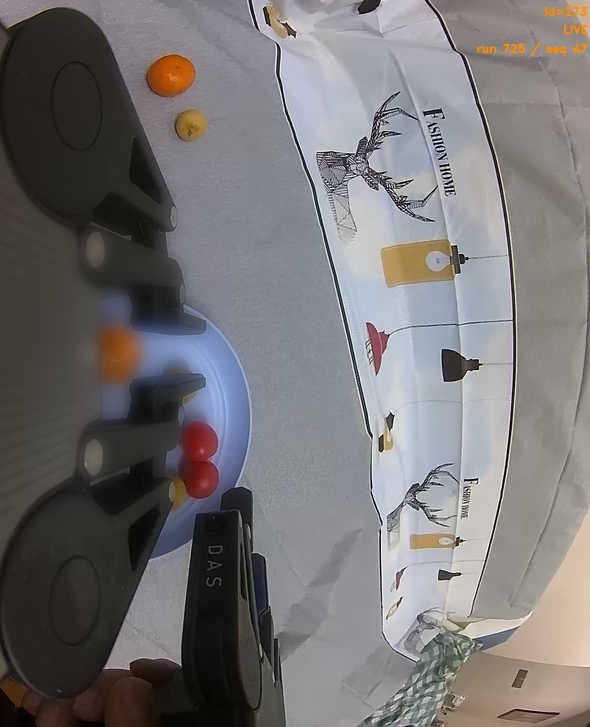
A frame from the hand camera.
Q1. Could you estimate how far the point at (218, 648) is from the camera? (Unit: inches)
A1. 3.1

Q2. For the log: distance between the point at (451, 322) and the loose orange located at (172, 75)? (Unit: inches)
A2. 19.0

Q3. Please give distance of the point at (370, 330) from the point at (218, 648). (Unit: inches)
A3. 17.6

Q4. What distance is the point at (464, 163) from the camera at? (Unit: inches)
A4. 15.0

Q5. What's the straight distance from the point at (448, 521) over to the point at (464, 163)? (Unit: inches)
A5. 27.0

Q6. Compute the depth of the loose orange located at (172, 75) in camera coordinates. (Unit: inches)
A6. 7.6

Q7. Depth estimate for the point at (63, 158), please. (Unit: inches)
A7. 1.7

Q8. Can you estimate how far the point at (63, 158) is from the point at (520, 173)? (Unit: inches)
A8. 20.0

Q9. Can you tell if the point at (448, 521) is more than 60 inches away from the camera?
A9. No

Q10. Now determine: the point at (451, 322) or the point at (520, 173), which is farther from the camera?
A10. point at (451, 322)

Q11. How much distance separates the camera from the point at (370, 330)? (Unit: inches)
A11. 19.2

